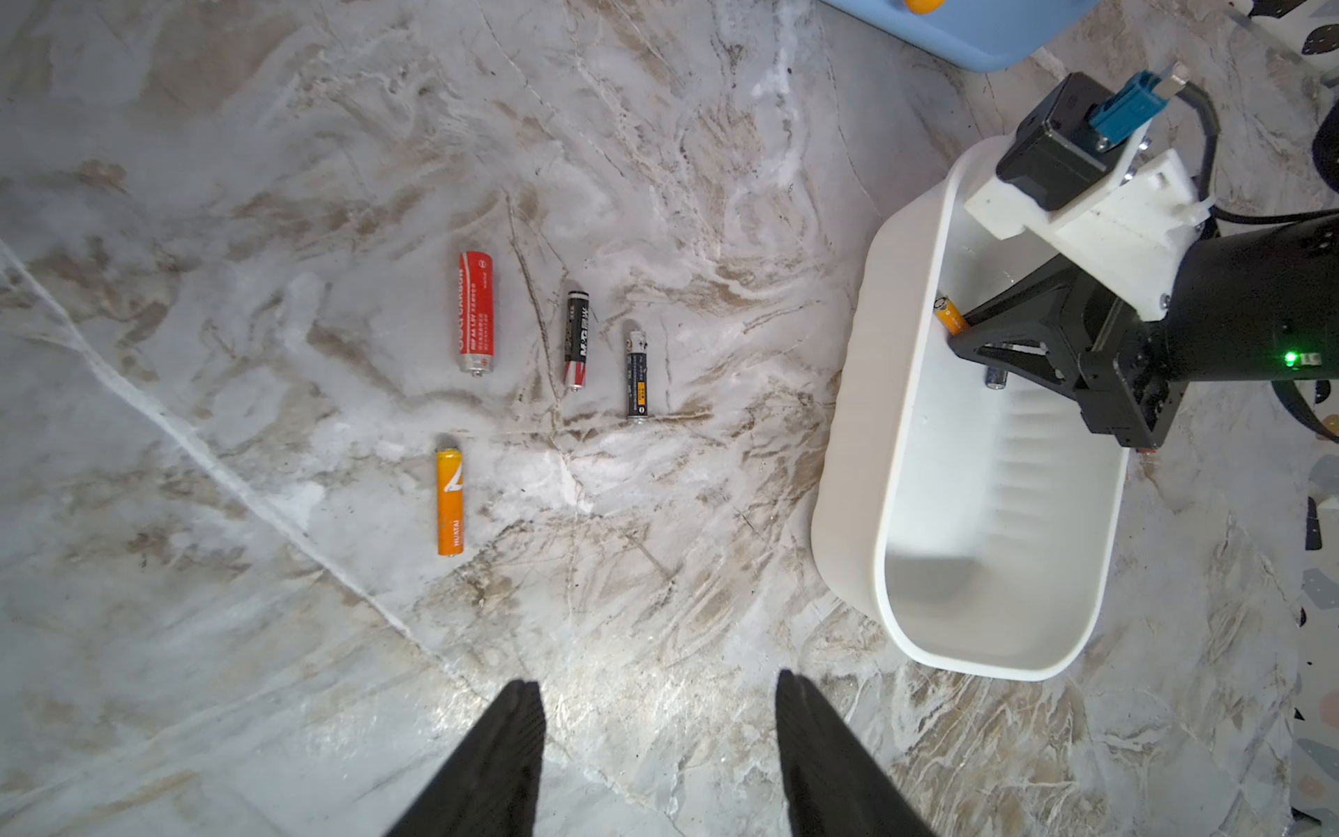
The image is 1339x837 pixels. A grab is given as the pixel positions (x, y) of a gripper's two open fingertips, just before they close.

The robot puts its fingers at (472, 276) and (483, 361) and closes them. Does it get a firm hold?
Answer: No

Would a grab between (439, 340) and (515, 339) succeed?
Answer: Yes

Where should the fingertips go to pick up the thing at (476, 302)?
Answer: [[434, 314], [518, 320]]

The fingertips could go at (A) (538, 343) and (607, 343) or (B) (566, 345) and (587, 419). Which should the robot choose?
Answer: A

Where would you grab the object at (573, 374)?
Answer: [[541, 340], [607, 347]]

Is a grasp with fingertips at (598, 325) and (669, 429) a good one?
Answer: No

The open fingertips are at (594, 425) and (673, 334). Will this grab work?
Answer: No

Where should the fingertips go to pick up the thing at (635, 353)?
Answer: [[604, 379], [662, 378]]

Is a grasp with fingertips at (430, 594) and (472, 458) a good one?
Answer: No

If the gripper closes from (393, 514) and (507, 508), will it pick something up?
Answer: Yes

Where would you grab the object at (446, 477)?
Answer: [[434, 397], [457, 603]]

